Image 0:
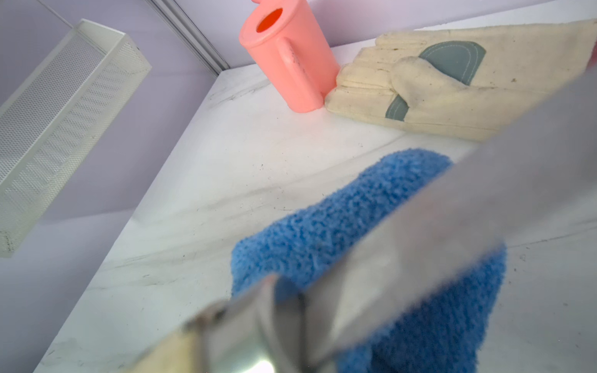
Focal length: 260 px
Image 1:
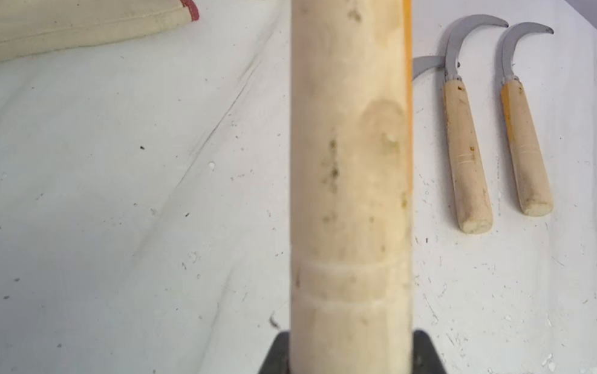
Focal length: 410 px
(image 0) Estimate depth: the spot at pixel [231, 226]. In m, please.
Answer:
0.355 metres, roughly.
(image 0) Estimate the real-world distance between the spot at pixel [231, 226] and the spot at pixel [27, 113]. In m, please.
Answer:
approx 0.376 metres
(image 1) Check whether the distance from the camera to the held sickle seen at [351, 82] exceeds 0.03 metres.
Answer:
yep
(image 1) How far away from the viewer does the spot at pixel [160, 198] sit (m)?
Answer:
Around 0.252 metres.
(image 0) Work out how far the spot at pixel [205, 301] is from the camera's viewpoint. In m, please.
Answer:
The depth is 0.317 metres.
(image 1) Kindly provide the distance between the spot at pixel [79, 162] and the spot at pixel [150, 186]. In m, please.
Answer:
They're about 0.040 metres apart.
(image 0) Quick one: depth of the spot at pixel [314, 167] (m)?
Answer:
Its depth is about 0.322 metres.
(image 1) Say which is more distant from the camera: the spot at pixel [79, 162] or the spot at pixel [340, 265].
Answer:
The spot at pixel [79, 162], it's more distant.
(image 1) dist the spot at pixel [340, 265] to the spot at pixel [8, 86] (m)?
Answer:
Just about 0.268 metres.
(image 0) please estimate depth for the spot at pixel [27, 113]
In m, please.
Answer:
The camera is 0.417 metres from the spot at pixel [27, 113].
